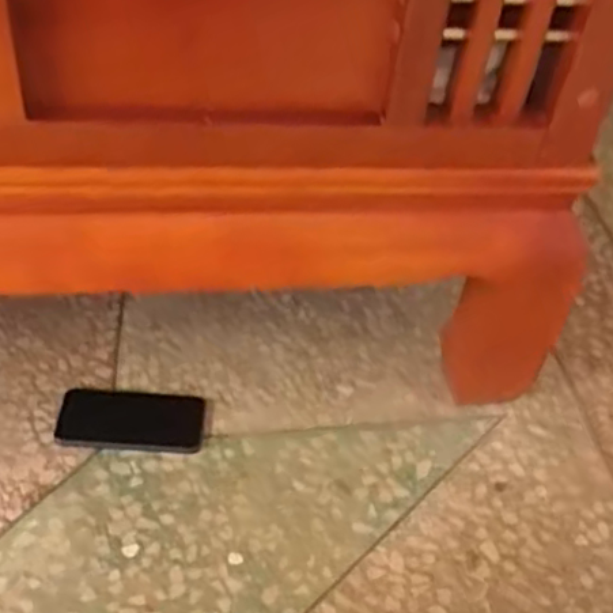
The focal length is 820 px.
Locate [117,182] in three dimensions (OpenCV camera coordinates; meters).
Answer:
(-0.163, -0.106, 0.711)

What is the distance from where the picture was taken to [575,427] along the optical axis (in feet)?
3.258

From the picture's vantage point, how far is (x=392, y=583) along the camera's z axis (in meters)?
0.829

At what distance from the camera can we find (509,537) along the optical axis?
2.888 ft

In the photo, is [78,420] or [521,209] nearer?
[521,209]

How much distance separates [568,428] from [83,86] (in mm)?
671

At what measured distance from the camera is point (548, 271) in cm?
81.6

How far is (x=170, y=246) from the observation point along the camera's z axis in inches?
29.86

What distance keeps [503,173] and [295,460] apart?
394mm

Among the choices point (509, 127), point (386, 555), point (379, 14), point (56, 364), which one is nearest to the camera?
point (379, 14)

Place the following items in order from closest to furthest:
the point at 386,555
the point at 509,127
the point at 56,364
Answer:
the point at 509,127 → the point at 386,555 → the point at 56,364

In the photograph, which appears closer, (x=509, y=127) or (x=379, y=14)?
(x=379, y=14)

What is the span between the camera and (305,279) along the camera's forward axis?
2.622 feet

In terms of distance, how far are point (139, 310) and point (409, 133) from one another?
48.5cm

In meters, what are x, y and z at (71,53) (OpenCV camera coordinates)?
(-0.193, -0.207, 0.678)

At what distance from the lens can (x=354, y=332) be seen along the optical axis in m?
1.081

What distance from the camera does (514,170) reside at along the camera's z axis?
747 millimetres

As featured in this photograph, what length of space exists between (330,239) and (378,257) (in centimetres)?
5.2

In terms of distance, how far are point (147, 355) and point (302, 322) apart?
207mm

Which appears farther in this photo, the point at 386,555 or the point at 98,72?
the point at 386,555

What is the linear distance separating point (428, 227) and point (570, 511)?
1.227 ft

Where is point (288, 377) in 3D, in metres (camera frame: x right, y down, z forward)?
(-0.022, 0.086, 1.001)

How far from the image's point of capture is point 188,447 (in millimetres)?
924
